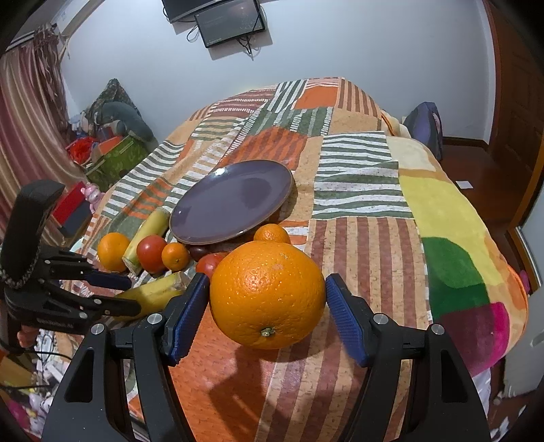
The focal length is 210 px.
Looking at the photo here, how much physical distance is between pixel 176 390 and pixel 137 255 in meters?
0.17

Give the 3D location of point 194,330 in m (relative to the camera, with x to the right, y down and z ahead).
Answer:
(-0.032, 0.048, 0.083)

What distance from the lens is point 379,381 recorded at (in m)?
0.04

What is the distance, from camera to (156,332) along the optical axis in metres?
0.07

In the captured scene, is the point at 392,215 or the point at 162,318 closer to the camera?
the point at 162,318

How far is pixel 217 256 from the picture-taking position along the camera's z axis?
7.61 inches

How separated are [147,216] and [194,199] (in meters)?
0.11

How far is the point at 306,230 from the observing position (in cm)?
23.0

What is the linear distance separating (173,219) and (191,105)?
1386 mm

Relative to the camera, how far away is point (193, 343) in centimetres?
14.7

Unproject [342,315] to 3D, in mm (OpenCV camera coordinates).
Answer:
(34, 41, 84)

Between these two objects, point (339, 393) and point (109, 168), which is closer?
point (339, 393)

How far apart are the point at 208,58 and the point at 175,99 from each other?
0.40 metres

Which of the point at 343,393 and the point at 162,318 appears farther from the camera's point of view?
the point at 343,393

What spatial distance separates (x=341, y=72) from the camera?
1026 mm

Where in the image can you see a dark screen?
(231, 20)

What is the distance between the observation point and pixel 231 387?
0.384 feet

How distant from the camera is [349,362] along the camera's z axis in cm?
11.7
